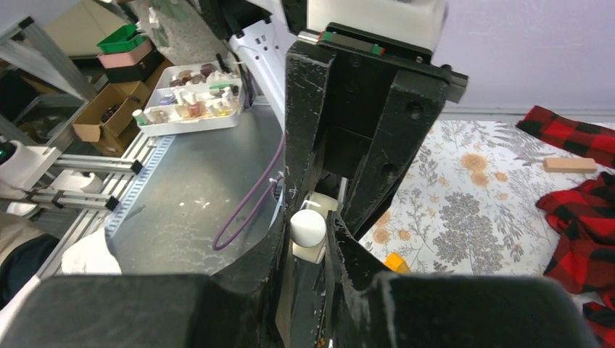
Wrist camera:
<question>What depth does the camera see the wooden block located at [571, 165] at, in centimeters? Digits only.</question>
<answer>55.8</answer>
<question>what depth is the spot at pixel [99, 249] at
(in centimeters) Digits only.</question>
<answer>62.9</answer>
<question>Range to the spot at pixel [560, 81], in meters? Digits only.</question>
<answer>0.664</answer>
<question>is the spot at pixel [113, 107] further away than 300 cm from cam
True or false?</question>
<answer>False.</answer>
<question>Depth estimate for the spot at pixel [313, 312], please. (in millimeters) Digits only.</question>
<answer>493</answer>
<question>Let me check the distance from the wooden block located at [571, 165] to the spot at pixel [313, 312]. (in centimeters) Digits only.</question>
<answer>52.6</answer>
